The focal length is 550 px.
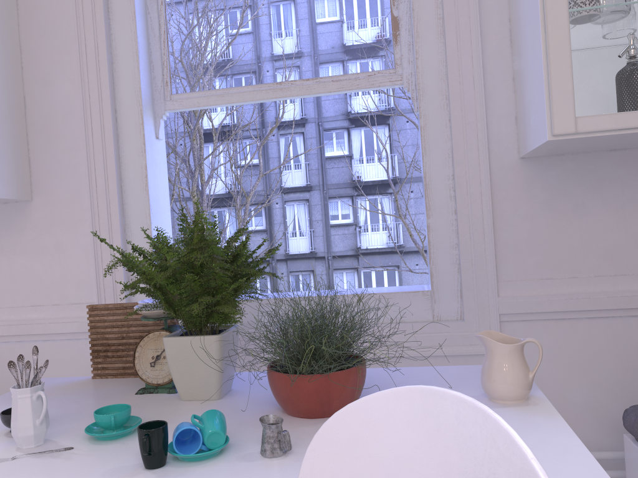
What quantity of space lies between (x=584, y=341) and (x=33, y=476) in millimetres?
1614

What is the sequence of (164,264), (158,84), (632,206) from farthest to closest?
(158,84), (632,206), (164,264)

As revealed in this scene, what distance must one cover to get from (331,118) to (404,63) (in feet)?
10.9

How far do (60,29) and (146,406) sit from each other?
4.89 ft

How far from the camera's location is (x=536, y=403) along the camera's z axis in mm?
1242

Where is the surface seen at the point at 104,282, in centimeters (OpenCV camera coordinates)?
(-81, 17, 208)

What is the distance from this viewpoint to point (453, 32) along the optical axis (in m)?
1.86

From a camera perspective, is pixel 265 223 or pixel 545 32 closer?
pixel 545 32

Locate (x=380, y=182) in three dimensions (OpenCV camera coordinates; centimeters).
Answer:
(59, -53, 523)

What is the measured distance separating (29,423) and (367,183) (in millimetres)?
4314

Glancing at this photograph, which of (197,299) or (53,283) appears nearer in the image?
(197,299)

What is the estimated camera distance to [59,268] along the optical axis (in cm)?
212

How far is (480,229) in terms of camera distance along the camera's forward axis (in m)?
1.86

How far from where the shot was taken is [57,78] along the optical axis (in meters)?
2.10

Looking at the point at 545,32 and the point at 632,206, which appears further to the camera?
the point at 632,206

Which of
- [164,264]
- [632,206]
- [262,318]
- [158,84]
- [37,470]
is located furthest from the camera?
[158,84]

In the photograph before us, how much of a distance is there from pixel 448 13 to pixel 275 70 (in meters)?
0.66

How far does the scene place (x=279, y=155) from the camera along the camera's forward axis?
5383mm

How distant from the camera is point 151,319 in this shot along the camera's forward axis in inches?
61.5

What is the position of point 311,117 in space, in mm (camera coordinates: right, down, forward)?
(-69, -1173, 5321)

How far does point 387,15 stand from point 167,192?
43.3 inches

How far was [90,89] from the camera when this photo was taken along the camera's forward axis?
2070 mm

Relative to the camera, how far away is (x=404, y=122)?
17.0ft
